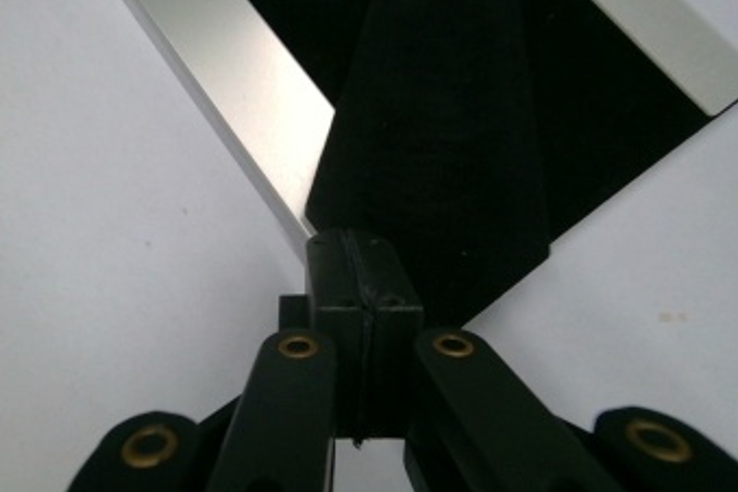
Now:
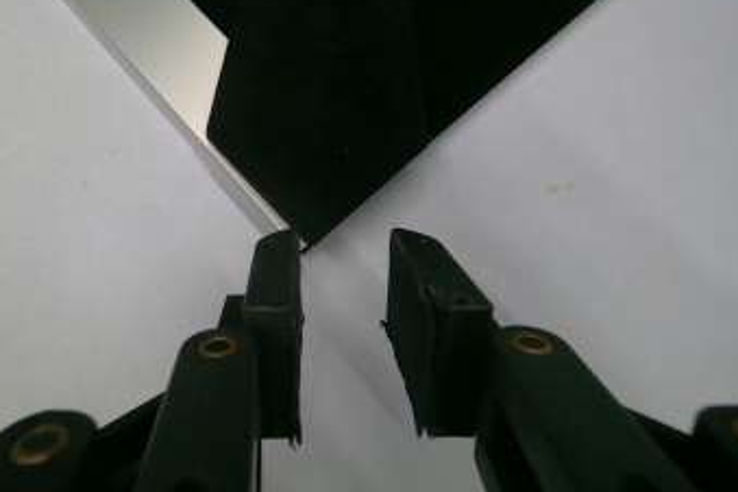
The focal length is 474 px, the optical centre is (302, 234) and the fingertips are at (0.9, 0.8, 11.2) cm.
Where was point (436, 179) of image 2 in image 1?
[543, 291]
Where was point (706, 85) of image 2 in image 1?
out of view
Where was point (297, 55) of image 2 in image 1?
[407, 134]
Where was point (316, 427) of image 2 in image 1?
out of view
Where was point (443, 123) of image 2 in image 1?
[558, 231]
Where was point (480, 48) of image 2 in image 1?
[597, 155]
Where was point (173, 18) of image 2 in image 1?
[268, 69]
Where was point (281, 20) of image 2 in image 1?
[392, 93]
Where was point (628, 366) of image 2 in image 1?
out of view
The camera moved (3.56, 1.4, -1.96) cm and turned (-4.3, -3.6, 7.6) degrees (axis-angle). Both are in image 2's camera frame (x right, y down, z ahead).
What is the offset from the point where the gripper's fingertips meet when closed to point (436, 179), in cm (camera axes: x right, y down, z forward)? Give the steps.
In image 1: (543, 291)
Lens distortion: small
Corrected for the turn = (543, 291) rotated by (4.3, 3.6, -7.6) degrees = (584, 221)
Disparity in x = 584 - 436 = 148 px
Pixels from centre = 584 - 302 = 282 px
Depth = (focal length * move right - pixels from centre * move ahead) / disparity = (474 * 3.56 - 282 * (-1.96)) / 148 = (1687.44 - (-552.72)) / 148 = 2240.16 / 148 = 15.1 cm
Right of the camera = (x - centre x) * depth / focal length = (436 - 302) * 15.1 / 474 = 4.3 cm
Down from the camera = (y - centre y) * depth / focal length = (179 - 234) * 15.1 / 474 = -1.8 cm
From the fingertips = (right, down, depth) - fingertips = (4.3, -1.8, 15.1) - (0.9, 0.8, 11.2) = (3.4, -2.6, 3.9) cm
Is that point where the fingertips would close? no
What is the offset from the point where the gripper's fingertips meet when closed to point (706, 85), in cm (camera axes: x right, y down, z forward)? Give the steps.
In image 1: out of view, so can't triangulate
Estimated depth: about 15.7 cm
Right of the camera = (x - centre x) * depth / focal length = (706 - 302) * 15.7 / 474 = 13.4 cm
Down from the camera = (y - centre y) * depth / focal length = (85 - 234) * 15.7 / 474 = -4.9 cm
From the fingertips = (right, down, depth) - fingertips = (13.4, -4.9, 15.7) - (0.9, 0.8, 11.2) = (12.5, -5.7, 4.5) cm
Is that point where the fingertips would close? no
